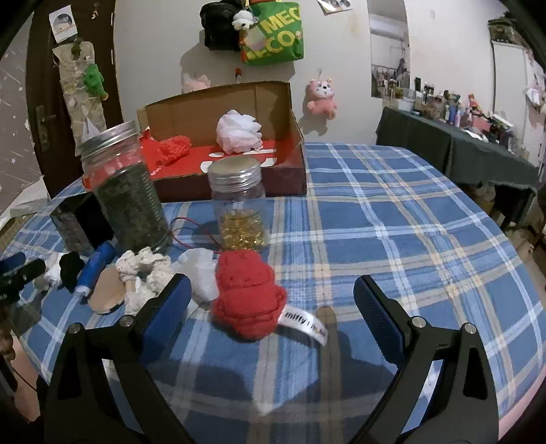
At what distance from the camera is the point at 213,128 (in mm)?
449

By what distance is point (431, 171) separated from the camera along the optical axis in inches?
11.07

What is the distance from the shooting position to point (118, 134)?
117mm

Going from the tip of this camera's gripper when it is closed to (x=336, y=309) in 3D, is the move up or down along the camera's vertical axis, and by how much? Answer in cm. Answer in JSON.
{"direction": "down", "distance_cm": 2.6}

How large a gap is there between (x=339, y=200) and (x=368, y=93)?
122.7 cm

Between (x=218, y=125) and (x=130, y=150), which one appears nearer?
(x=130, y=150)

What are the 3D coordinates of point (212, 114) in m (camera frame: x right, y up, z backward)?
(-0.133, 0.236, -0.429)

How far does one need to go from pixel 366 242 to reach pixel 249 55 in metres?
1.105

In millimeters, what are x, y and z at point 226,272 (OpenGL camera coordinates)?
(-29, -35, -132)

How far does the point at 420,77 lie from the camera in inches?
35.37

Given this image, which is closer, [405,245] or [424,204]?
[405,245]

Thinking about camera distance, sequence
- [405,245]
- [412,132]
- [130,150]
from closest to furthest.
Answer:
[130,150] < [405,245] < [412,132]

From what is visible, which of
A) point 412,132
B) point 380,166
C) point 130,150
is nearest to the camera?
point 130,150

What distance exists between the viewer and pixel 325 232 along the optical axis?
0.646 ft

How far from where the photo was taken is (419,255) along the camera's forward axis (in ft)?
0.516

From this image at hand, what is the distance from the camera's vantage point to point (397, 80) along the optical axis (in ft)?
3.145

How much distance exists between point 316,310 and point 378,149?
39.8 cm

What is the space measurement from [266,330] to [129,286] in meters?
0.114

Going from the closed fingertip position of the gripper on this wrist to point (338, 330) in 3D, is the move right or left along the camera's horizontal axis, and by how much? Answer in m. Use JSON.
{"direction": "right", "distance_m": 0.042}

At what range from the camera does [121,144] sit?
0.403 feet

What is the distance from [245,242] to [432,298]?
16.2cm

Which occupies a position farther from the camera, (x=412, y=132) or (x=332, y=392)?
(x=412, y=132)

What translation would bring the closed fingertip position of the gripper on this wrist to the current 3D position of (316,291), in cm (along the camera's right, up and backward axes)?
(3.2, -1.7, -1.5)

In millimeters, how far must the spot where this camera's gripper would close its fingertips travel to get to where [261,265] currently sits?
12

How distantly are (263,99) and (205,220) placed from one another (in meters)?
0.323

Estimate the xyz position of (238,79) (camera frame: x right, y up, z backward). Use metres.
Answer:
(-0.193, 0.816, -1.039)

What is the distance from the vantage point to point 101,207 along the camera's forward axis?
0.455 feet
